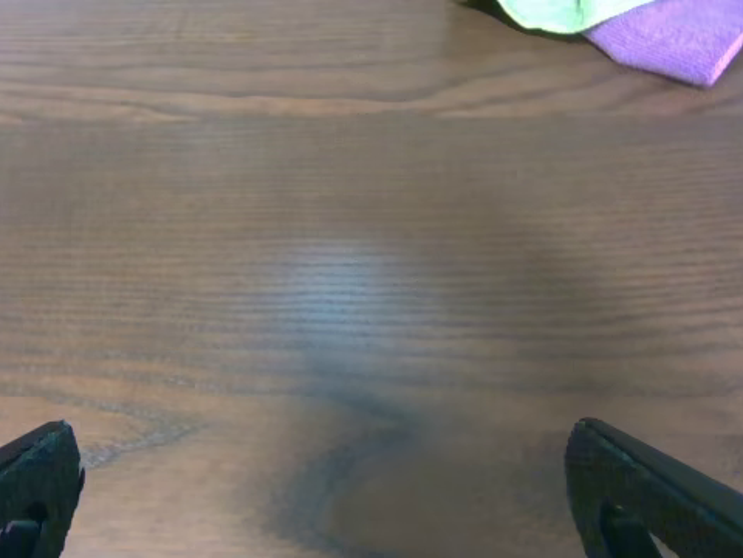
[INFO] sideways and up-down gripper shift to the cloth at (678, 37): 8 inches right, then 3 inches up
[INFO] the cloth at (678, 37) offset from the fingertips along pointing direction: 10 inches
